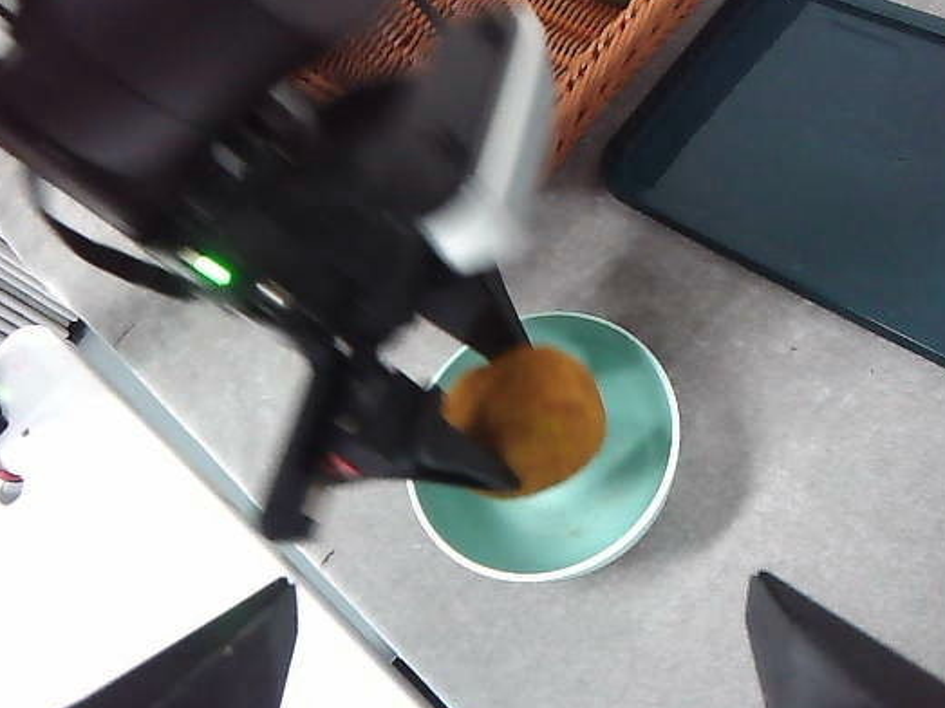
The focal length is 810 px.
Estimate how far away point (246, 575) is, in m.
0.420
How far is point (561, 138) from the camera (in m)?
0.424
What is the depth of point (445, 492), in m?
0.360
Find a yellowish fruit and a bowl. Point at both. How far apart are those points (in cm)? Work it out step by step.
Yellowish fruit: pixel (523, 418), depth ≈ 29.0 cm
Bowl: pixel (627, 488), depth ≈ 36.5 cm
Offset across the image ≈ 5.7 cm
Depth offset = 36.5 - 29.0 = 7.5 cm
Distance = sqrt(offset across the image^2 + depth offset^2) = sqrt(5.7^2 + 7.5^2) = 9.4 cm
